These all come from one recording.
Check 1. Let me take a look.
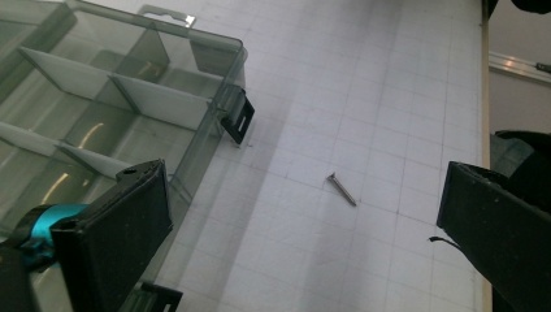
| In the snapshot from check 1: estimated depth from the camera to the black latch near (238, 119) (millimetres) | 183 |
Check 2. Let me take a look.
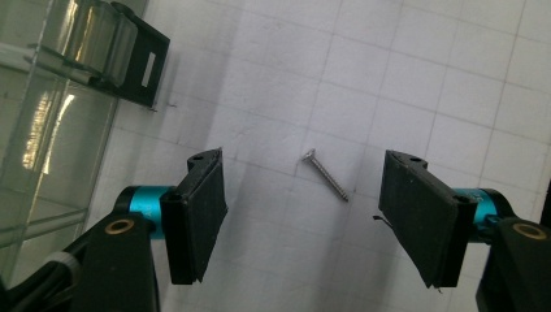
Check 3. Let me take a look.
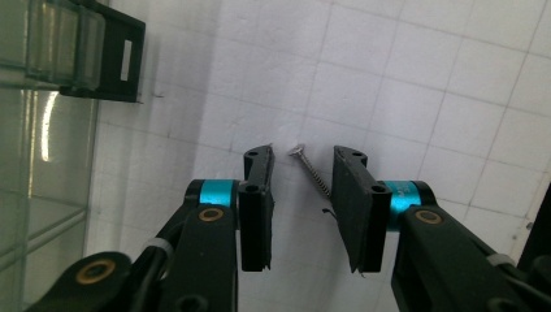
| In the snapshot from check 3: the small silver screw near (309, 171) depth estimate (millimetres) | 108 |
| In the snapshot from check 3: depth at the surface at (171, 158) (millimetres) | 108 |
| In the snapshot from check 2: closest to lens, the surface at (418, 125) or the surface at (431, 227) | surface at (431, 227) |
